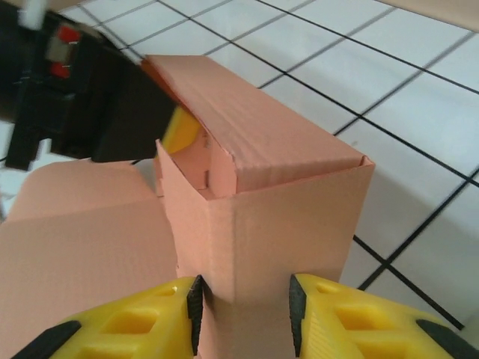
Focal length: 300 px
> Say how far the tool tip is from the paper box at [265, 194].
3.7 centimetres
